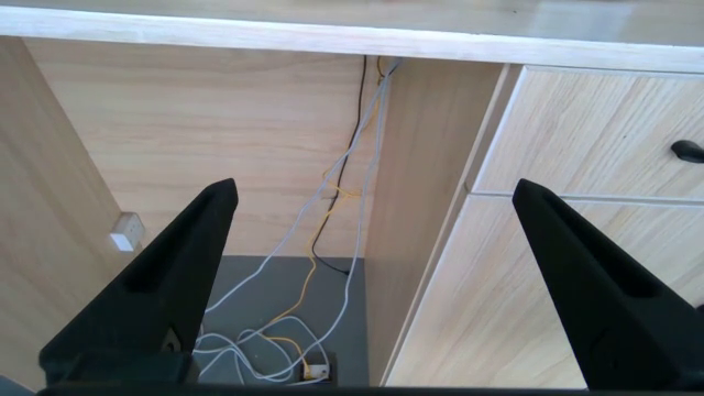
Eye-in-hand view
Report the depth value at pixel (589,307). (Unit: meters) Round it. Approximately 0.09 m.
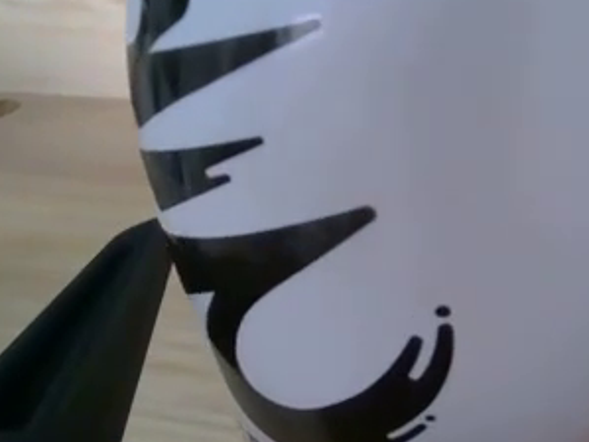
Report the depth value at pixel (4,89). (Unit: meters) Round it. Approximately 0.54 m.
